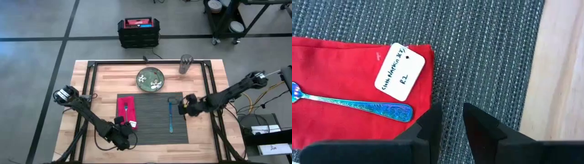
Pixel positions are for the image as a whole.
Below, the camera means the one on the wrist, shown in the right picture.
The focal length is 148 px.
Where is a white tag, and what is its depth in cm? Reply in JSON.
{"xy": [400, 72], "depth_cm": 14.5}
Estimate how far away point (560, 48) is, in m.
0.16
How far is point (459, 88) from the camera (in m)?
0.16
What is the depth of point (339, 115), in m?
0.15
